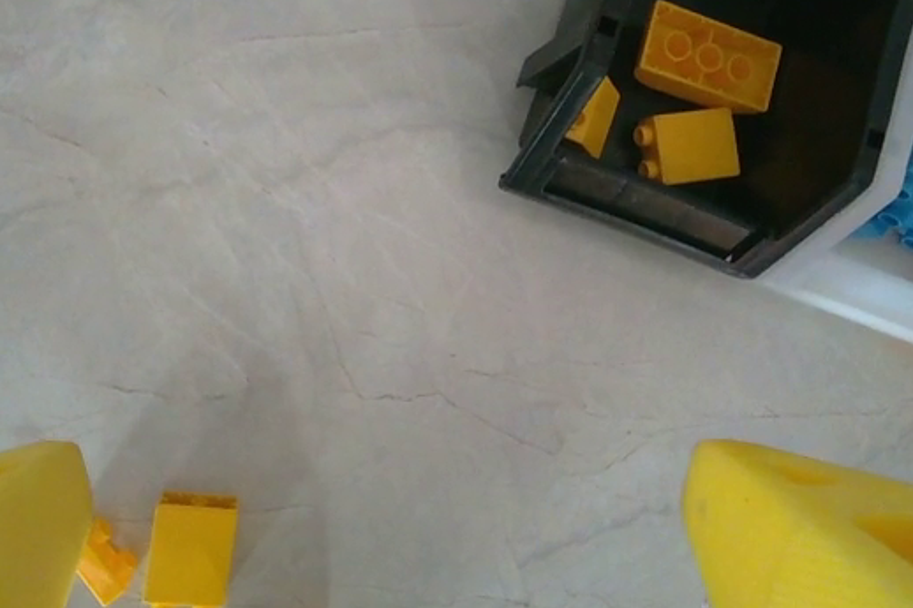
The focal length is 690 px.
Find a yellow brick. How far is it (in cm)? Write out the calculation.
Pixel: (192, 526)
Edge pixels: (150, 548), (232, 559)
Size in the image = √((232 - 150)² + (559 - 548)²) = 83 px
Real size ≈ 3.2 cm
Distance = focal length · real size / size in the image = 690 · 3.2 / 83 = 26.6 cm
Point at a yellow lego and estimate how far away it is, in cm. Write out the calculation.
Pixel: (698, 59)
Edge pixels: (694, 103), (723, 23)
Size in the image = √((723 - 694)² + (103 - 23)²) = 85 px
Real size ≈ 3.6 cm
Distance = focal length · real size / size in the image = 690 · 3.6 / 85 = 29.2 cm
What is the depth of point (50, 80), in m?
0.283
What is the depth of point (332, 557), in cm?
29.3
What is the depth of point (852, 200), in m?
0.257
